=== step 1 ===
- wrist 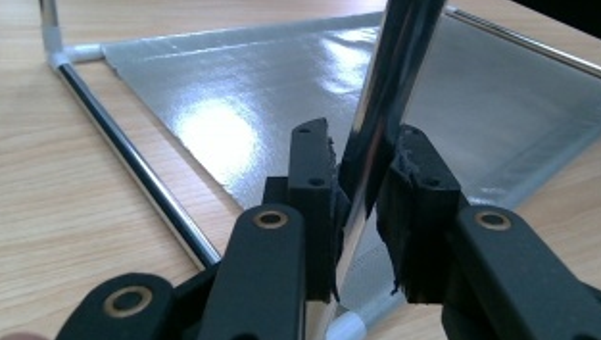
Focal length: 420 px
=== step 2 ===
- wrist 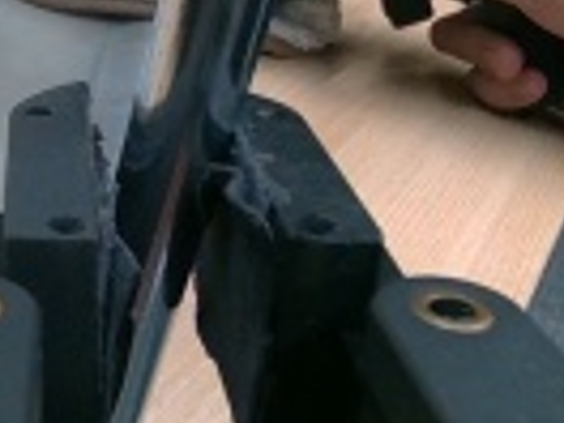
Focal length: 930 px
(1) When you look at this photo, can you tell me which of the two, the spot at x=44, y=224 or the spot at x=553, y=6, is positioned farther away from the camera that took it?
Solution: The spot at x=553, y=6 lies farther out.
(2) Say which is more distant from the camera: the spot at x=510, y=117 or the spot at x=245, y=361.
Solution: My answer is the spot at x=510, y=117.
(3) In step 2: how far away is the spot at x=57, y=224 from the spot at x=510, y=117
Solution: They're about 39.0cm apart.
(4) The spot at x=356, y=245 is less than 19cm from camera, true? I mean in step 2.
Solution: yes
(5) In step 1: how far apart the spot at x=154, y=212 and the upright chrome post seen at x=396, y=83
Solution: ~14.8cm
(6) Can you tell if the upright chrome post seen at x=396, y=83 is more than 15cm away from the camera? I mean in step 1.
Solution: no
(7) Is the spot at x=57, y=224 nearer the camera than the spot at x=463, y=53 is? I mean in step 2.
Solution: yes
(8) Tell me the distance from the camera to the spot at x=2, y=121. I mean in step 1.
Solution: Roughly 23.0cm from the viewpoint.
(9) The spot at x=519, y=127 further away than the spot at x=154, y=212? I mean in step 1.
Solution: yes
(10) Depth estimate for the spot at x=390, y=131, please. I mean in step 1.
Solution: Estimated at 8.6cm.
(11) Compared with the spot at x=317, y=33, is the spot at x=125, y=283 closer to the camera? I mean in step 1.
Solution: yes
